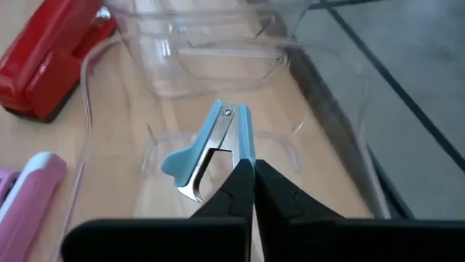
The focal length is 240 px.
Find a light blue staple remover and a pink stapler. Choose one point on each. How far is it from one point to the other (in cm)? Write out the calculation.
Light blue staple remover: pixel (225, 133), depth ≈ 12.8 cm
Pink stapler: pixel (27, 185), depth ≈ 16.6 cm
Difference across the image ≈ 14.6 cm
Depth difference = 16.6 - 12.8 = 3.8 cm
Distance = √(difference across the image² + depth difference²) = √(14.6² + 3.8²) = 15.1 cm
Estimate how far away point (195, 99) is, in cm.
25.0
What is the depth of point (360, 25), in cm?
170.2
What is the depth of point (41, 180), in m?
0.17
